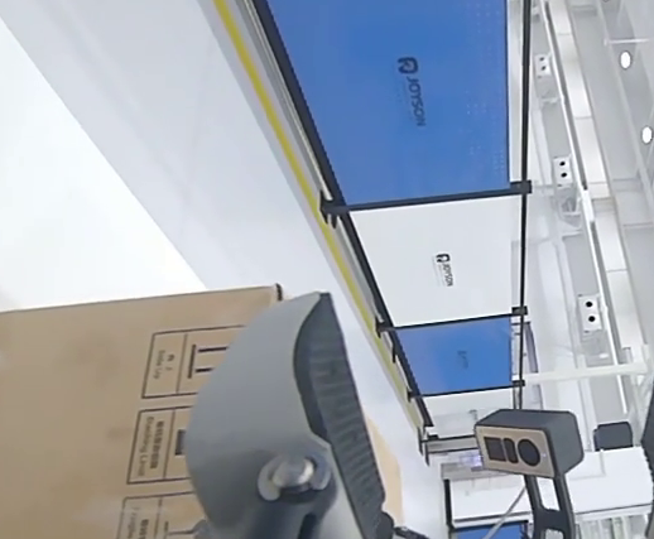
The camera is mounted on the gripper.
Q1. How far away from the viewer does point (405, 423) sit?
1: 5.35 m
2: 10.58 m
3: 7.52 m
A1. 1: 5.35 m

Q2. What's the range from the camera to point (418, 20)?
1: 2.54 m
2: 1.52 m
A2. 1: 2.54 m

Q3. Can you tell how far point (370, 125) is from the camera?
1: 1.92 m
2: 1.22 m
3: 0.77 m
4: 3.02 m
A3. 4: 3.02 m

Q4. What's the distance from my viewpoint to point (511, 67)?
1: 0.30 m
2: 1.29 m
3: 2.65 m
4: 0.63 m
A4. 3: 2.65 m

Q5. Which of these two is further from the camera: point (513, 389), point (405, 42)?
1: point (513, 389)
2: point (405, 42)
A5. 1: point (513, 389)

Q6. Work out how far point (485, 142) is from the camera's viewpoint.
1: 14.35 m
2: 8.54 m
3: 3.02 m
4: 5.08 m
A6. 3: 3.02 m

